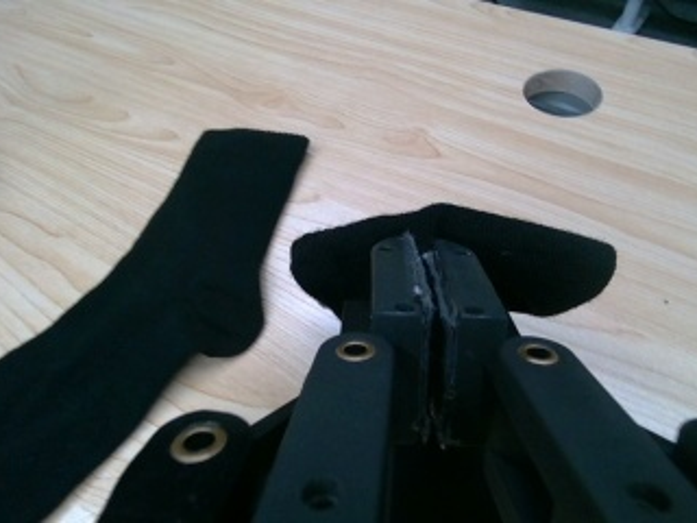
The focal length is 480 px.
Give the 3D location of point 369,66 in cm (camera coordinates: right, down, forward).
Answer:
(1.5, -14.1, 34.1)

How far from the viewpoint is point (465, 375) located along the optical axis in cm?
7.7

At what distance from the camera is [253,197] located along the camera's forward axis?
0.917ft

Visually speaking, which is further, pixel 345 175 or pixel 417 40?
pixel 417 40

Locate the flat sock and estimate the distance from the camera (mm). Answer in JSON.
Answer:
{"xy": [140, 327], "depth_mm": 238}

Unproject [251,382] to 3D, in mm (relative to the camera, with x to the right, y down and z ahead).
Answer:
(-43, 54, 215)

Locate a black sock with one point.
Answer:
(556, 262)

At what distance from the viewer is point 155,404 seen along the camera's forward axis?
0.216 m

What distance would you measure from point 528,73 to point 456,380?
0.299m

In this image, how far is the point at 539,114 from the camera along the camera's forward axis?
0.952 ft

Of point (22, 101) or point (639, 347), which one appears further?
point (22, 101)

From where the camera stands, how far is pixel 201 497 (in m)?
0.052

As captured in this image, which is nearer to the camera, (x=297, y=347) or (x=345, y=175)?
(x=297, y=347)

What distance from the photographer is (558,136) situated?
27.8 cm

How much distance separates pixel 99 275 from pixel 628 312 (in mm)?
268

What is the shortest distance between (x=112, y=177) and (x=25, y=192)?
0.055 meters

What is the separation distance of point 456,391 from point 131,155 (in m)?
0.300

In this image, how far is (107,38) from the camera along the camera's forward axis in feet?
1.341

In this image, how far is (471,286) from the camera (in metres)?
0.083
